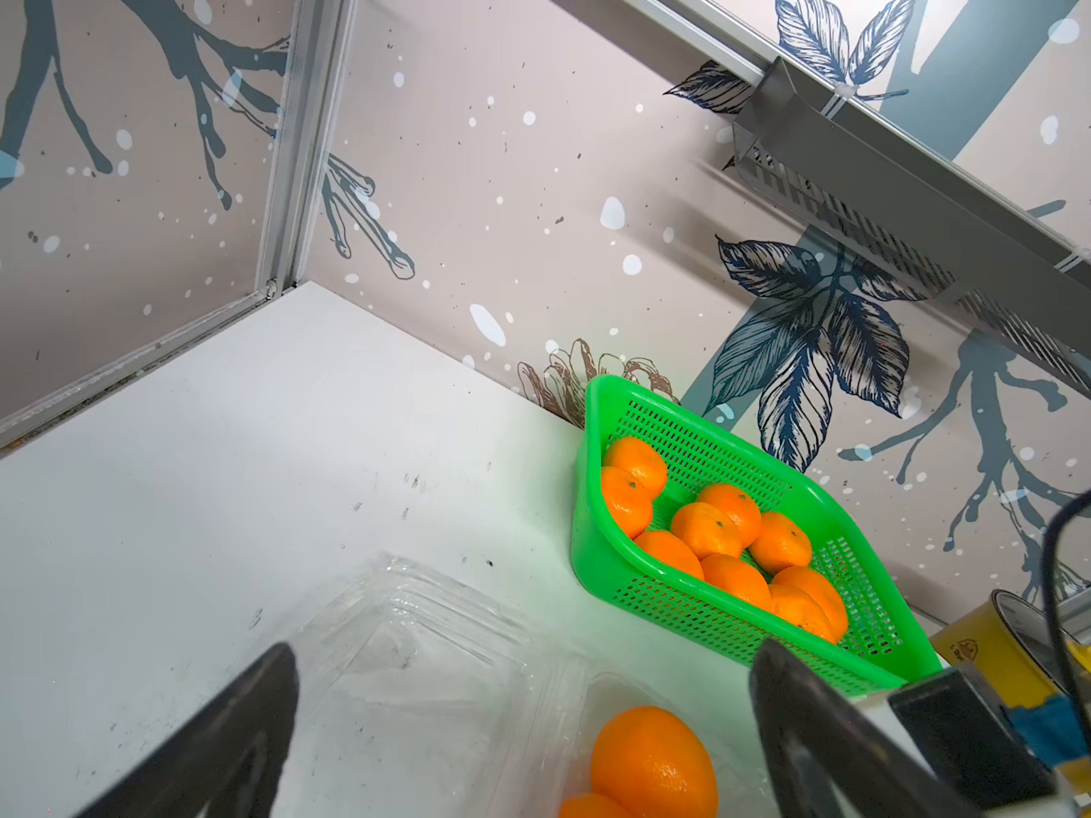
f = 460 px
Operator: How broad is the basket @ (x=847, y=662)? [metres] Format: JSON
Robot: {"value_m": 0.38}
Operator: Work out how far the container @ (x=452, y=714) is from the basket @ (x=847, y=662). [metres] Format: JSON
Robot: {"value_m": 0.32}
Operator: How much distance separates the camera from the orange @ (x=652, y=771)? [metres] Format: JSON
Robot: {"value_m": 0.26}
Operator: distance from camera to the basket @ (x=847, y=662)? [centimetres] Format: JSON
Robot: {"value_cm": 37}
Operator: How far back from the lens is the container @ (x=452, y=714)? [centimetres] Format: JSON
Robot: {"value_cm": 30}
